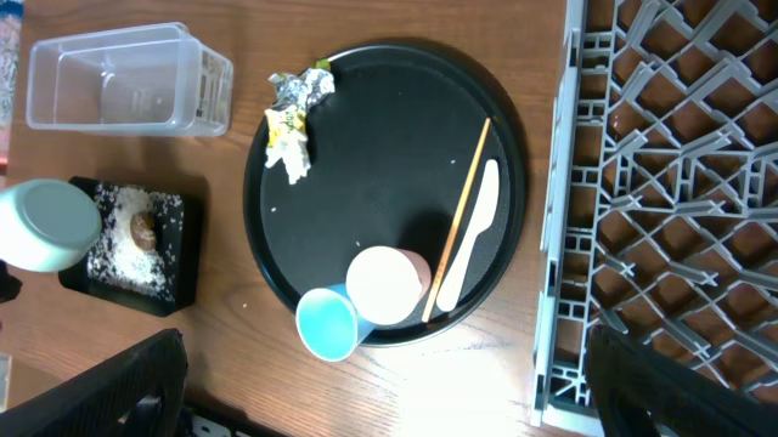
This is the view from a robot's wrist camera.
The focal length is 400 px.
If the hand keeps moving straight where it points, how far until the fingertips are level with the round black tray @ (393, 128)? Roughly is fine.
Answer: approx. 41cm
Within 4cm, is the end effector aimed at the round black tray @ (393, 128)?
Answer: yes
